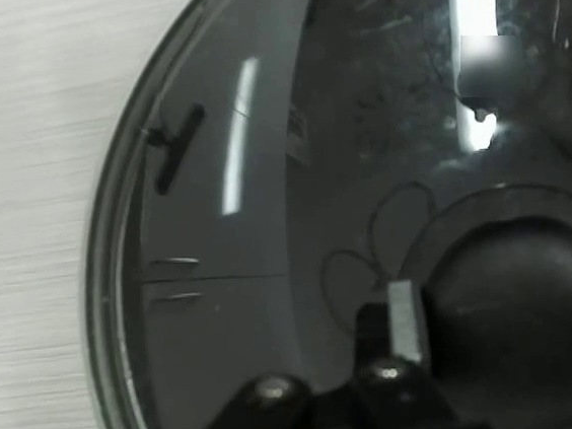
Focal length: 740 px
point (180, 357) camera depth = 22.5 centimeters.
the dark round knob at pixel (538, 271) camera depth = 15.0 centimeters.
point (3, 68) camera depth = 37.3 centimeters.
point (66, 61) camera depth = 36.2 centimeters.
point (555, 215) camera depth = 15.8 centimeters.
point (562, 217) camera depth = 15.7 centimeters.
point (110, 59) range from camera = 35.5 centimeters.
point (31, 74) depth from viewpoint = 36.8 centimeters.
